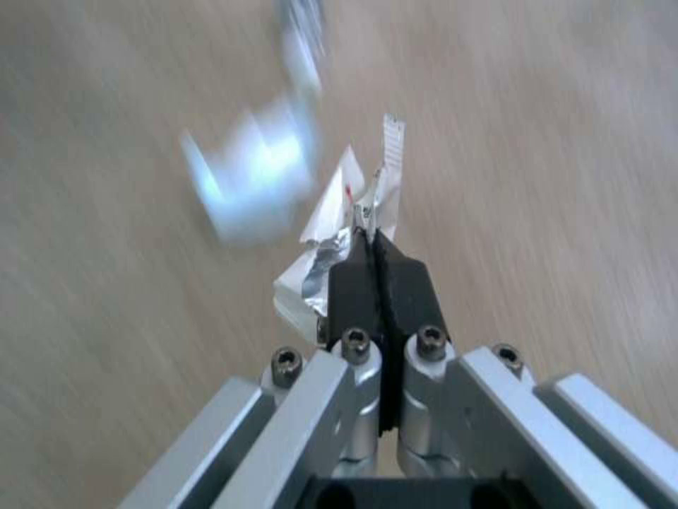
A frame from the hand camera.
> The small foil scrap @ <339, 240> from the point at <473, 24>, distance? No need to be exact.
About 42 centimeters.
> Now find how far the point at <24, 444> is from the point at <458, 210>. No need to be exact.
Straight line: 34 centimeters.
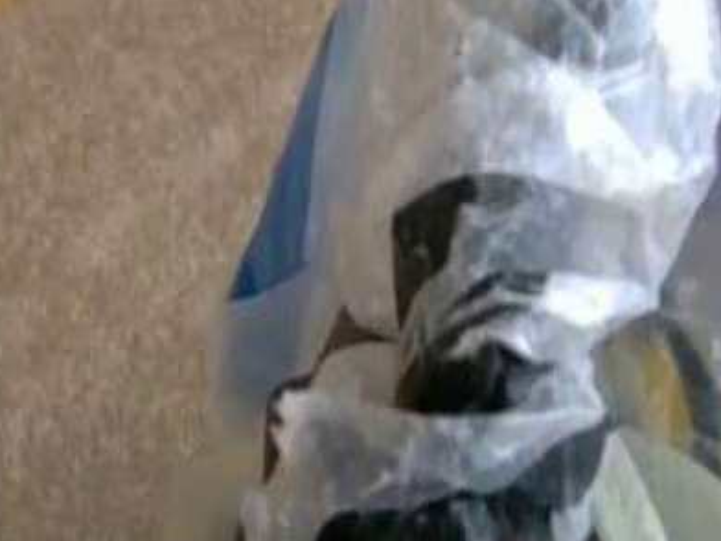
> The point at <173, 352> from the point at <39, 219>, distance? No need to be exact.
About 8 centimeters.
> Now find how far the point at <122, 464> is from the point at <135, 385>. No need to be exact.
Straight line: 3 centimeters.
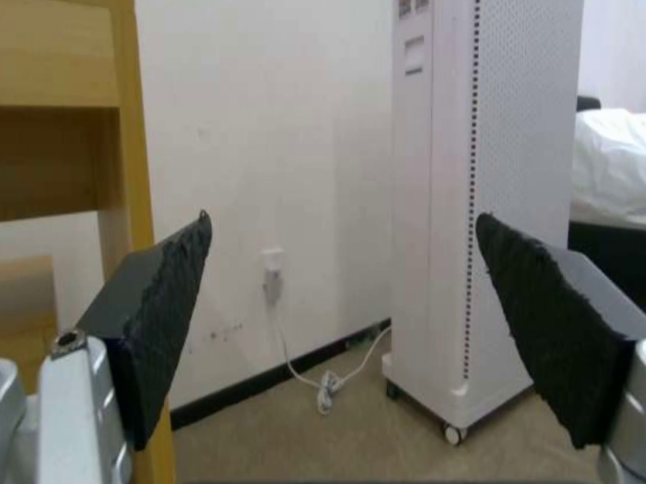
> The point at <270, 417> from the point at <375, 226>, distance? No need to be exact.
About 74 centimeters.
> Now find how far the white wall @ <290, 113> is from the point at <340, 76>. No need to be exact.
Straight line: 25 centimeters.
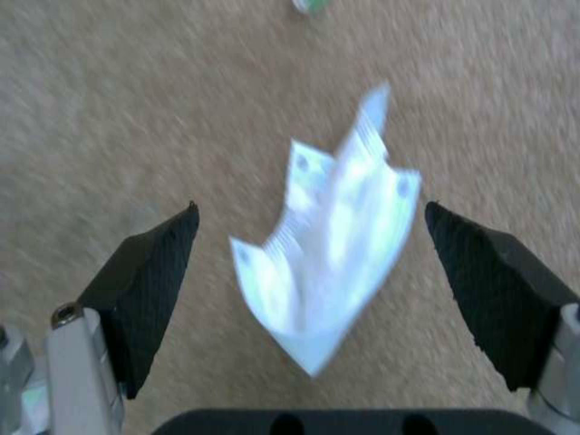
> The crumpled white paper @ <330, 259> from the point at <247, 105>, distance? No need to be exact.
About 12 centimeters.
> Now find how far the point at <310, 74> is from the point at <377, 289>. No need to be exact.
Straight line: 14 centimeters.
